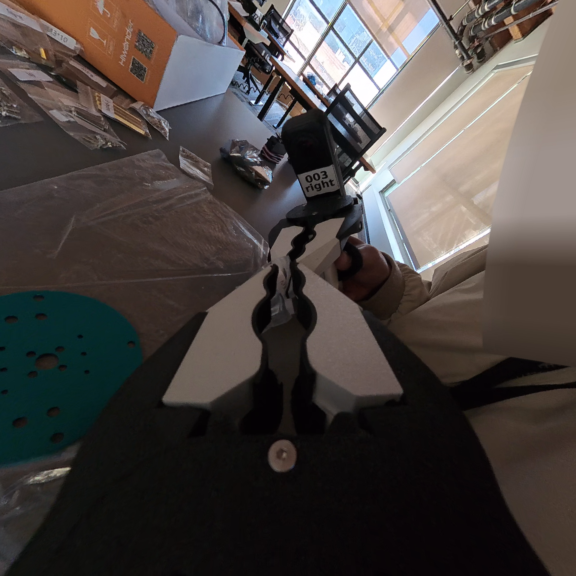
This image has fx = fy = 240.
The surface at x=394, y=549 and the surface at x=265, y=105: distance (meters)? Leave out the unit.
2.825

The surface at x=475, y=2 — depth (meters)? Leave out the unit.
3.704

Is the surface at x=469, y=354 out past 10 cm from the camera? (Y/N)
Y.

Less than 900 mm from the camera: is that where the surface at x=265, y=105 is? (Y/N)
N.

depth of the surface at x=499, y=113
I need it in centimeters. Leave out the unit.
310.3

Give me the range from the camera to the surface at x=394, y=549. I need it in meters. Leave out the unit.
0.039

